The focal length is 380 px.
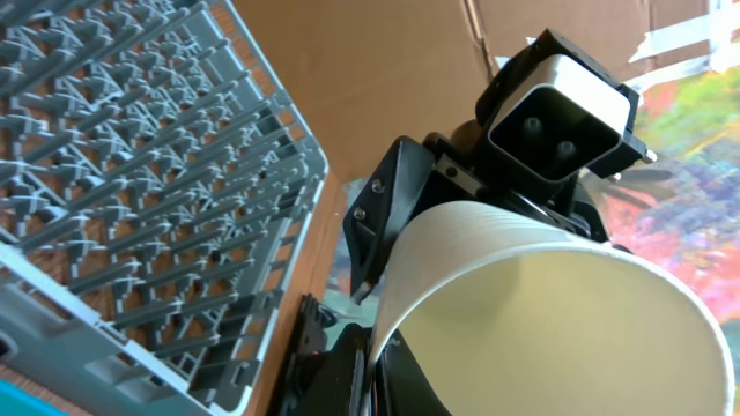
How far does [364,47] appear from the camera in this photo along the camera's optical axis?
81.9 cm

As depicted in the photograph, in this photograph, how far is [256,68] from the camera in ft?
2.09

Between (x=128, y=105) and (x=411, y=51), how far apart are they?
57.8cm

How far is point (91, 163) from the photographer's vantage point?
384 millimetres

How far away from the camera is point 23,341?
0.27m

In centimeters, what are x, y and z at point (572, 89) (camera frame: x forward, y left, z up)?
(15.1, -8.2, 4.9)

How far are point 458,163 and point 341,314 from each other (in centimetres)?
58.2

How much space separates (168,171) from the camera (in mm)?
456

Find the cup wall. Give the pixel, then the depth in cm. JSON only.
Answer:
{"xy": [555, 312], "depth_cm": 13.2}

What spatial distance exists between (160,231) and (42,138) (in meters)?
0.14

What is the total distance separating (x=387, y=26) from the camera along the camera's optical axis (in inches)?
31.02

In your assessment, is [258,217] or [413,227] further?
[258,217]

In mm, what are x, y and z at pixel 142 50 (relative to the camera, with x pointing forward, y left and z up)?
(483, 297, 206)

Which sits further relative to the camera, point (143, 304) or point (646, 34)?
point (646, 34)

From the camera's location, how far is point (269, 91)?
665 mm

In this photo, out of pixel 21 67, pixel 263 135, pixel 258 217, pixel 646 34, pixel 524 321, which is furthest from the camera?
pixel 646 34

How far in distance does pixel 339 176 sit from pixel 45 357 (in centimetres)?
75.6

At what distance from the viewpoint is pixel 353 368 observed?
0.07 m
